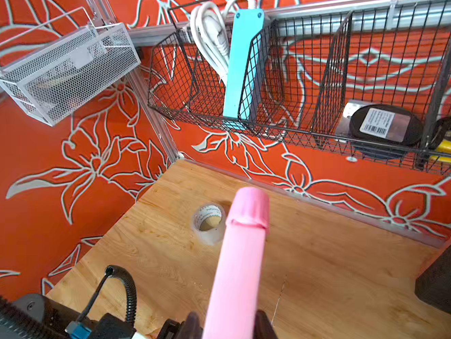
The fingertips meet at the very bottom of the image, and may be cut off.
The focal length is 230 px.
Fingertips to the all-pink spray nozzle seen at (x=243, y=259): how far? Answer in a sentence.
From the end effector fingertips to the all-pink spray nozzle seen at (x=243, y=259) it is 0.031 m.
